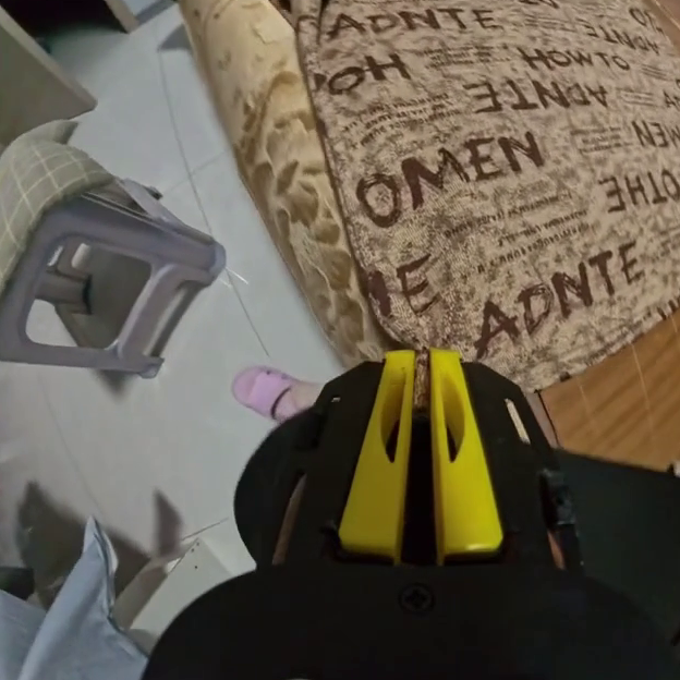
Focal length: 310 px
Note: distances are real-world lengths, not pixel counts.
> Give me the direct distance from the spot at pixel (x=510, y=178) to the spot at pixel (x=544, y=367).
15.2 centimeters.
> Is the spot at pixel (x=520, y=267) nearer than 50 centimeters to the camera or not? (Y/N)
Y.
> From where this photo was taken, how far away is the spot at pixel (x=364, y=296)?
19.0 centimeters.
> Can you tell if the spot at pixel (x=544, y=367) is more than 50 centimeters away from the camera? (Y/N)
N.
